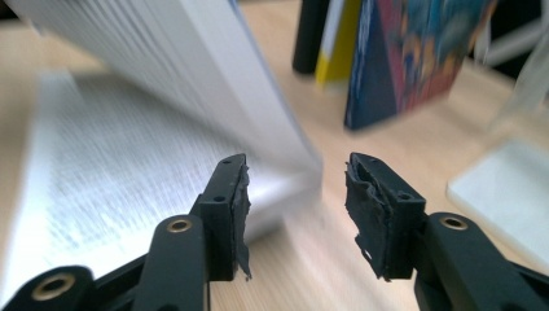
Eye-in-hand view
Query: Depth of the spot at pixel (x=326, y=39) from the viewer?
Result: About 11.6 inches.
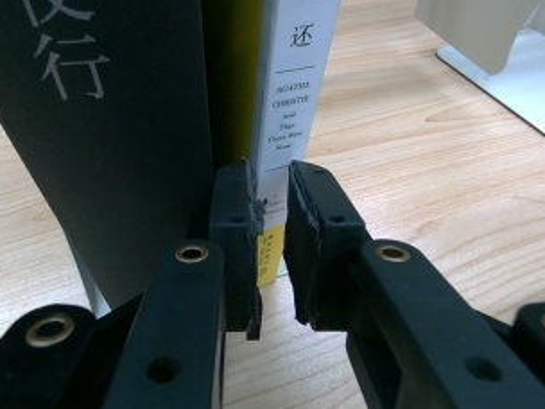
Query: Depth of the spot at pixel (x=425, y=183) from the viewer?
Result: About 7.6 inches.
